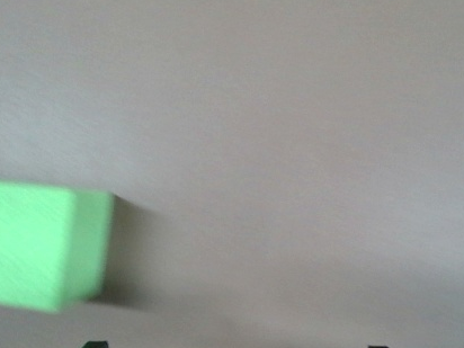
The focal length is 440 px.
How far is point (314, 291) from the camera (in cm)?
26.8
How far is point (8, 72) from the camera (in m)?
0.269
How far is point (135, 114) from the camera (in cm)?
27.0
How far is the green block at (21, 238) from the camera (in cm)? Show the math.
Actual size ≈ 5.8 cm
Endpoints: (14, 305), (28, 184)
Apparent size = √((28 − 14)² + (305 − 184)²) = 122 px
Distance from the camera = focal length × actual size / apparent size = 440 × 5.8 / 122 = 20.9 cm
